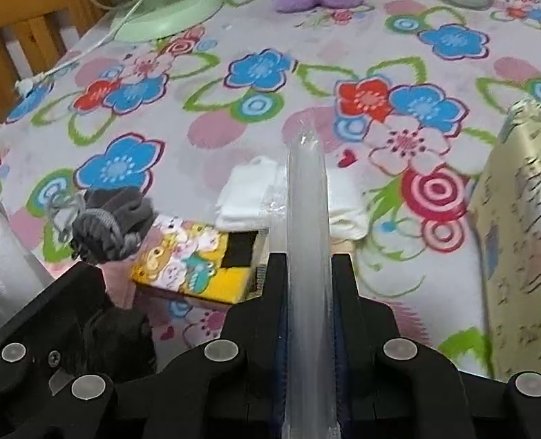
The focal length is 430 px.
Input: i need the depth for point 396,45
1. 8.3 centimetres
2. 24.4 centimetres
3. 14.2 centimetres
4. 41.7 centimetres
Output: 4
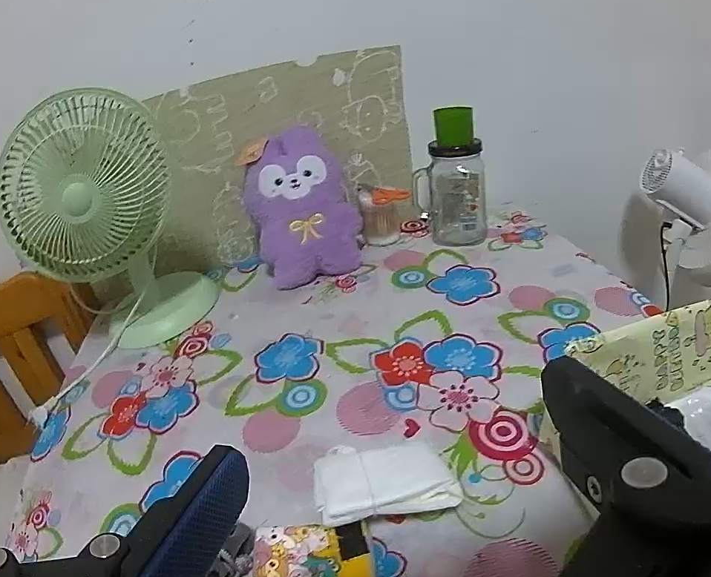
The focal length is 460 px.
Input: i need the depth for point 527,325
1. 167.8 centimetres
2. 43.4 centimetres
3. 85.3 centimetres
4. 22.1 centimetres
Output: 2
